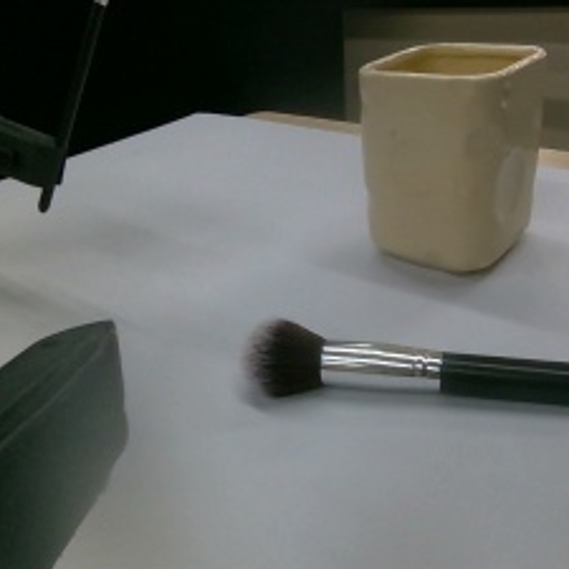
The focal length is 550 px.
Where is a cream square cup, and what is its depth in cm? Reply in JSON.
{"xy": [451, 94], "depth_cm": 25.5}
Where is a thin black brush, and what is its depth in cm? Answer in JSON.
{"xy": [292, 360], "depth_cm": 23.3}
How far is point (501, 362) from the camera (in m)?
0.224
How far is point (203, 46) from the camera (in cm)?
107.5
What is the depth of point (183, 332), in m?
0.291
